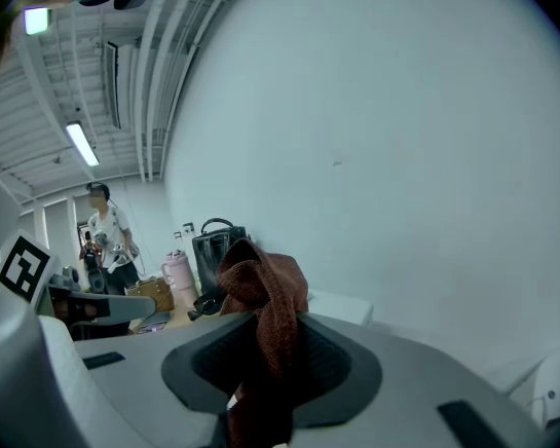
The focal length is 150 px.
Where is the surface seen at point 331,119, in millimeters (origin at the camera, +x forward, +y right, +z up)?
(382, 144, 292)

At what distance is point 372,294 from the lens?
0.377 metres

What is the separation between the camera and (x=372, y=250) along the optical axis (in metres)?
0.368

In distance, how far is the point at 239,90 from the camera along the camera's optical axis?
64.0 cm

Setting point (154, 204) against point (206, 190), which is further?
point (154, 204)

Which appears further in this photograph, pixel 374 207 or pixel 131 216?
pixel 131 216

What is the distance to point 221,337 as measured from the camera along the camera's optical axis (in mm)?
64

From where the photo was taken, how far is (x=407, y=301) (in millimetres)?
307

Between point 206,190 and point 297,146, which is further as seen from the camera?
point 206,190

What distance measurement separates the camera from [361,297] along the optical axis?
1.323 ft

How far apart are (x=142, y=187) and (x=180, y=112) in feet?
8.533

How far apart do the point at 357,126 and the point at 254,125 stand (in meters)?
0.446

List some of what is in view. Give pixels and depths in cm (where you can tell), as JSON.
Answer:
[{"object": "person", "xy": [105, 239]}, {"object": "cloth", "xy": [269, 336], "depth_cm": 8.5}]

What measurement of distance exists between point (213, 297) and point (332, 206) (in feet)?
1.875

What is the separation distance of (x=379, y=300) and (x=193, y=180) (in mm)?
1600

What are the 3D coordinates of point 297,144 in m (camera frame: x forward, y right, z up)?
(0.478, 0.058, 0.260)

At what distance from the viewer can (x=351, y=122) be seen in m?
0.346

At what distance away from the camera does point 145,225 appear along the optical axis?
116.60 inches
